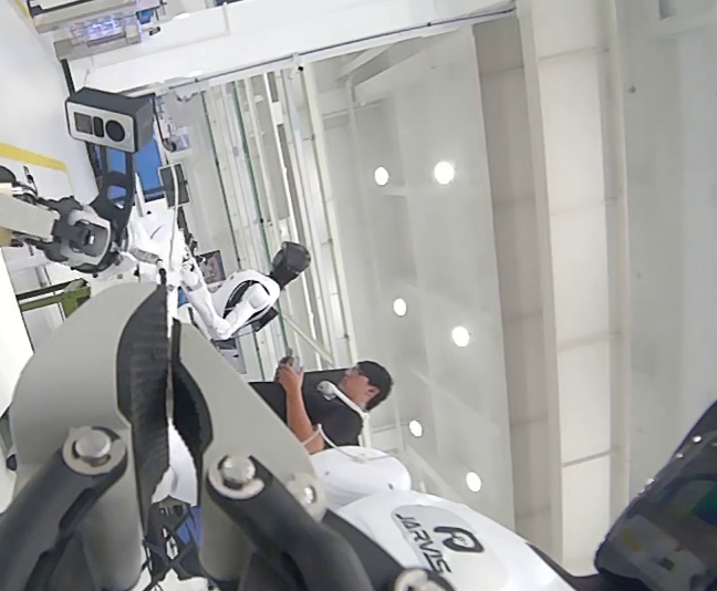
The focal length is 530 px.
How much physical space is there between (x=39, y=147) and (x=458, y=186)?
11.159ft

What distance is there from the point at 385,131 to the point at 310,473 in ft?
18.795

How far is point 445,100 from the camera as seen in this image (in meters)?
4.828

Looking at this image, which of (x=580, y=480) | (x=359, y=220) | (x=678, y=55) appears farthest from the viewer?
(x=359, y=220)

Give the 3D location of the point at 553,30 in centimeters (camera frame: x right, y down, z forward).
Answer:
(114.6, -159.6, 373.6)

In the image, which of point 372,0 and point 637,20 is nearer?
point 637,20

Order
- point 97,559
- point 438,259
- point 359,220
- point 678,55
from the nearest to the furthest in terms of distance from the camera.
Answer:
point 97,559
point 678,55
point 438,259
point 359,220

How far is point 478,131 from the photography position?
459.7 centimetres

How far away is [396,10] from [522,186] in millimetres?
1536

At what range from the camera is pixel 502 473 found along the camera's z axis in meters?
5.131

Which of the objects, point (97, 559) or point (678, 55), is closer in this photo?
point (97, 559)

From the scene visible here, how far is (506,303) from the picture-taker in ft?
15.440

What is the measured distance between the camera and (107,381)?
0.311ft

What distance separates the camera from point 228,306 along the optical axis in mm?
2776

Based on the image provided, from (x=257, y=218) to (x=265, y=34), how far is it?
2.383 meters

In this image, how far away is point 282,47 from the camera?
4049 mm

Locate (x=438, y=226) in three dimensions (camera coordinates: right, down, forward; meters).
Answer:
(0.683, -0.610, 5.217)

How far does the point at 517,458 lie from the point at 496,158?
2.442 metres

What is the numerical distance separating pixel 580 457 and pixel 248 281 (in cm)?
297.9

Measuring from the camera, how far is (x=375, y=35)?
163.03 inches

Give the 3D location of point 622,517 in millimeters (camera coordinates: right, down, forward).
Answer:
(228, 195, 529)

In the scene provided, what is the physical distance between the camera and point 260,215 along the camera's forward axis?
19.910ft
